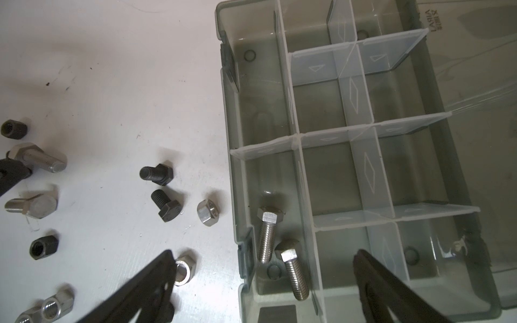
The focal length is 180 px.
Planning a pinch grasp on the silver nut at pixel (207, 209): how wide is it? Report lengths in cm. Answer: 2 cm
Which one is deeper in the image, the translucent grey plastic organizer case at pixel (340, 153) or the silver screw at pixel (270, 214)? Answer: The translucent grey plastic organizer case
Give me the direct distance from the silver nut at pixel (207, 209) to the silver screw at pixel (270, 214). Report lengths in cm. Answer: 7 cm
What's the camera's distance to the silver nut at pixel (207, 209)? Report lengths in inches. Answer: 7 in
